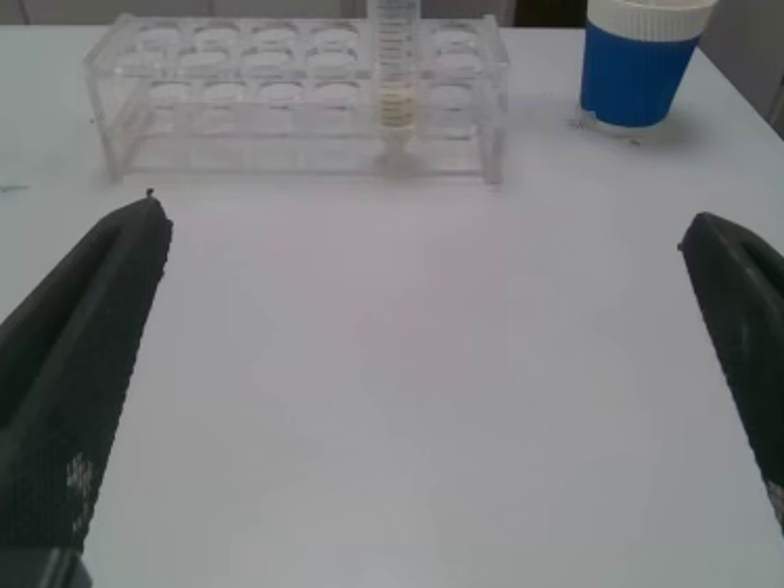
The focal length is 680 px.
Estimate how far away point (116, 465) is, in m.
0.265
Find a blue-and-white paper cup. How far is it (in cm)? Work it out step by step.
Pixel: (651, 34)
Opposite edges: (586, 46), (690, 53)
Apparent span = sqrt((690 - 586)**2 + (53 - 46)**2) = 104 px
True span ~ 6.2 cm
Distance from the camera = focal length * true span / apparent span = 680 * 6.2 / 104 = 40.5 cm
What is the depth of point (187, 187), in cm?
40.8
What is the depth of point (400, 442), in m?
0.273
